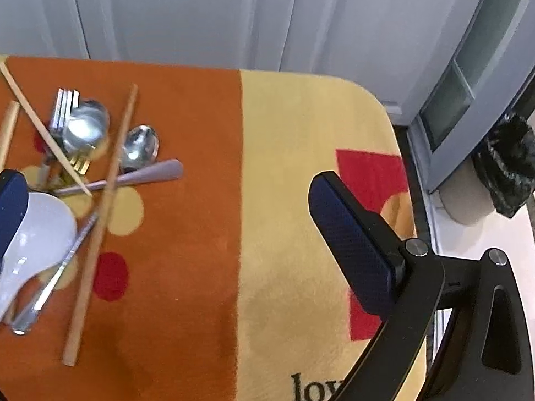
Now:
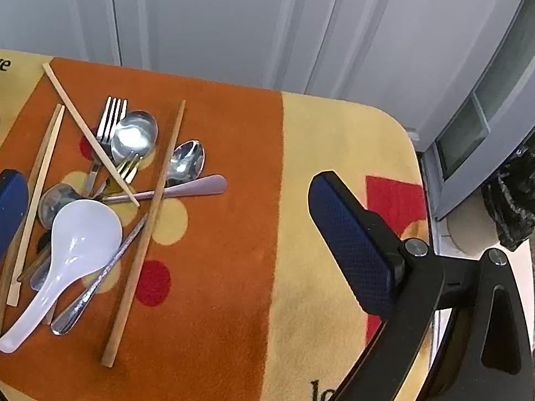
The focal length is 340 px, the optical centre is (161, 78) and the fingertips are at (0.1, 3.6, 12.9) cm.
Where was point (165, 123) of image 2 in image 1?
[117, 111]
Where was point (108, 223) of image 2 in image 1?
[61, 216]
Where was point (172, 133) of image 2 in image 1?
[123, 120]
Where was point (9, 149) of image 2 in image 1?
out of view
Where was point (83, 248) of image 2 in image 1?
[35, 244]
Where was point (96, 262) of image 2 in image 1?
[51, 257]
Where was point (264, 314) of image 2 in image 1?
[232, 305]
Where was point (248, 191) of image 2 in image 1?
[207, 175]
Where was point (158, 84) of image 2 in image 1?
[108, 73]
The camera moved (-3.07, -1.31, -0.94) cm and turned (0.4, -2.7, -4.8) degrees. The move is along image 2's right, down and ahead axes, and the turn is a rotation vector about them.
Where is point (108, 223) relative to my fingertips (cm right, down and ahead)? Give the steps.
Same point in image 1: (61, 216)
Lens distortion: too large to triangulate
Depth by eye ≈ 23.3 cm
Right of the camera ≈ -3.9 cm
Down from the camera ≈ 10.7 cm
From the fingertips = (right, down, depth) − fingertips = (-3.9, 10.7, 23.3) − (0.1, 3.6, 12.9) = (-4.0, 7.1, 10.4) cm
Between the fingers? no
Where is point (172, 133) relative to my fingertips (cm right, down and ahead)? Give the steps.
Same point in image 1: (123, 120)
Lens distortion: small
With the camera's turn undone = (123, 120) rotated by (-0.4, 2.7, 4.8) degrees = (136, 120)
Shift in x = 136 − 172 = -36 px
Pixels from centre = 136 − 161 = -25 px
Depth = (focal length × move right − pixels from centre × move ahead) / shift = (340 × (-3.07) − (-25) × (-0.94)) / (-36) = (-1043.8 − 23.5) / (-36) = -1067.3 / (-36) = 29.6 cm
Right of the camera = (x − centre x) × depth / focal length = (172 − 161) × 29.6 / 340 = 1.0 cm
Down from the camera = (y − centre y) × depth / focal length = (133 − 78) × 29.6 / 340 = 4.8 cm
From the fingertips = (right, down, depth) − fingertips = (1.0, 4.8, 29.6) − (0.1, 3.6, 12.9) = (0.9, 1.2, 16.7) cm
Between the fingers? no
